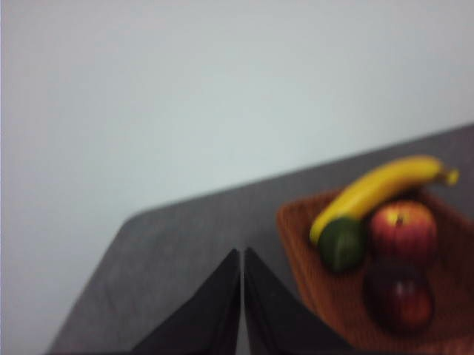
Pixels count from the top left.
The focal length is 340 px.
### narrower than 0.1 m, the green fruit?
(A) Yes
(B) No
A

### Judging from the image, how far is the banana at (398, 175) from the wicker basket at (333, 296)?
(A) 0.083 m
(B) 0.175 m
B

